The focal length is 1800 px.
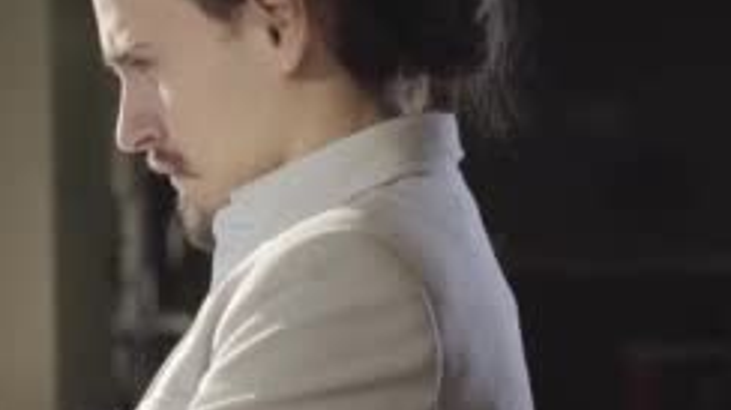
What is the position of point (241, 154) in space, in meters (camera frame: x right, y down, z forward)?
(-0.09, -0.04, 1.34)

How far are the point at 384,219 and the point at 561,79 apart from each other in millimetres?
9807

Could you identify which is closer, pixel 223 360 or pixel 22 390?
pixel 223 360

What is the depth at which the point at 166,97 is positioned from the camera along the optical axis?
53.2 inches

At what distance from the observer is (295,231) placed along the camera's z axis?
1175 millimetres

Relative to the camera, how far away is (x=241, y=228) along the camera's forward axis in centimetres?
134

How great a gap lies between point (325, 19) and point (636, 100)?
964cm

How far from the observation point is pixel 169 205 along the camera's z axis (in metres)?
7.36

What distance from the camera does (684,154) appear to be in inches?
420

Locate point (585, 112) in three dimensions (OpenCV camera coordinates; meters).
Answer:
(1.28, -0.54, 10.76)

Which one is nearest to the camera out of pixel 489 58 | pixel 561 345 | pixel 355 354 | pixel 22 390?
pixel 355 354

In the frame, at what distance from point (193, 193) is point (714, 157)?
9.52m

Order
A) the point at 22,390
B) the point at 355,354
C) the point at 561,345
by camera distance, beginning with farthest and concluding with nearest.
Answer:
the point at 561,345 > the point at 22,390 > the point at 355,354

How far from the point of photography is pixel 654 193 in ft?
34.7

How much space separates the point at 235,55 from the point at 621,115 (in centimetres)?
959

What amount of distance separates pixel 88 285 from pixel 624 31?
6620mm

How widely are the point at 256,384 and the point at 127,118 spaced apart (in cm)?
37

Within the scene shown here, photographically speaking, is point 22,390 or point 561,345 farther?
point 561,345

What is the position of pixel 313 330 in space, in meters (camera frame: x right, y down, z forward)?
(-0.03, 0.08, 1.11)

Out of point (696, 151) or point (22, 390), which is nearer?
point (22, 390)

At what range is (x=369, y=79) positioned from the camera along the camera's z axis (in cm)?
135

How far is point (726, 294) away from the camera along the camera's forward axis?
971 cm

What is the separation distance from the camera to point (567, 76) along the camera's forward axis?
10885 mm
